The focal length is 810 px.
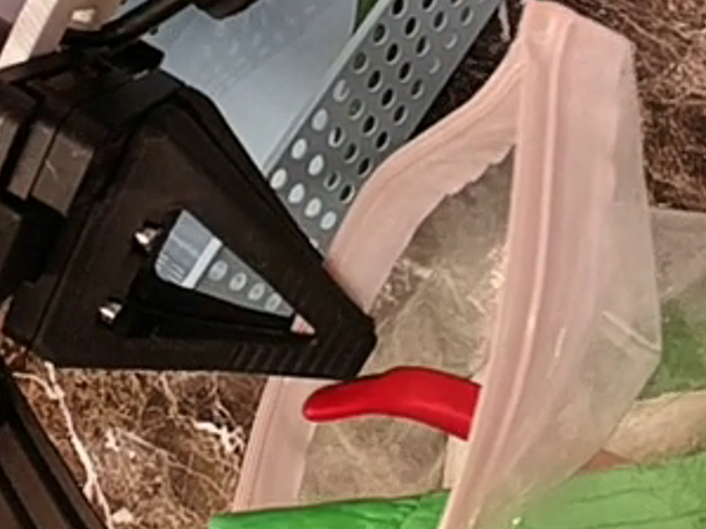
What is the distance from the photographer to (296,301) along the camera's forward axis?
0.19 metres

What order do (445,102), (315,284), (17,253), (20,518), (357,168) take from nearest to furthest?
(17,253) → (315,284) → (357,168) → (445,102) → (20,518)

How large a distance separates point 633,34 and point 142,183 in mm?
273

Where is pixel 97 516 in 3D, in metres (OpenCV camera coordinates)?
(-0.133, 0.131, 0.395)

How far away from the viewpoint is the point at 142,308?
0.19m

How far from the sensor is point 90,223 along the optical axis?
6.60 inches

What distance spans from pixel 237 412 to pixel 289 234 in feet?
0.70

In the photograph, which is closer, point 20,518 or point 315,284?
point 315,284

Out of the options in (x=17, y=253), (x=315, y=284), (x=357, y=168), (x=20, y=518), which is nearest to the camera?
(x=17, y=253)

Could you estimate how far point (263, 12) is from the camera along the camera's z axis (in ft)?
1.52

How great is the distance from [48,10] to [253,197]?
61 millimetres

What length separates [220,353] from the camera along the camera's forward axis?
0.631 feet

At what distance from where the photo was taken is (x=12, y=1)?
0.60 meters

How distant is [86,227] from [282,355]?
57mm

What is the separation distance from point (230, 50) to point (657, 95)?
0.25m

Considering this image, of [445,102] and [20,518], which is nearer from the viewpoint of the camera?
[445,102]

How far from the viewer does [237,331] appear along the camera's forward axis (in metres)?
0.20

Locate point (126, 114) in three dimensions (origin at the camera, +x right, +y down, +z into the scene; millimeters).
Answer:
(-46, -29, 156)

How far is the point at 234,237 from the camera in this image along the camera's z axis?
178 mm

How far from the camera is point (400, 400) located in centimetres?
18.8

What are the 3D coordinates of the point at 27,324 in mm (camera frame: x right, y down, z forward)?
(-75, 15, 176)

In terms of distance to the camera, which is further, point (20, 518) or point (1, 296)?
point (20, 518)

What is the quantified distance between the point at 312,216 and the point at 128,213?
0.18 m
